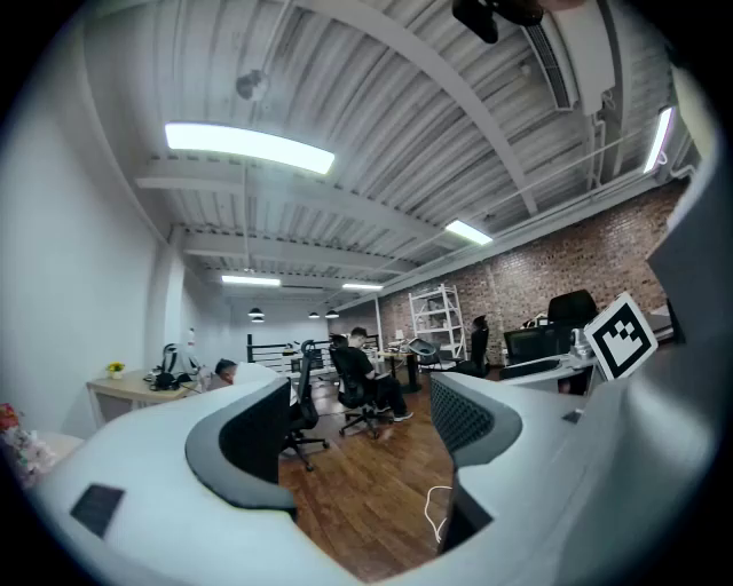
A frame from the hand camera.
- hey which is further back, the surface at column 451, row 280 or the surface at column 394, row 437
= surface at column 451, row 280
- Compared with the surface at column 332, row 258, is the surface at column 246, row 187 closer to the camera?
= yes
- depth of the surface at column 409, row 243
Answer in metres.
= 2.96
- is the surface at column 261, row 208 nearer to camera compared to the surface at column 495, row 305
= yes
- What is the distance between the surface at column 246, row 187 and the surface at column 409, row 243, measured point to point in metres?
= 2.53
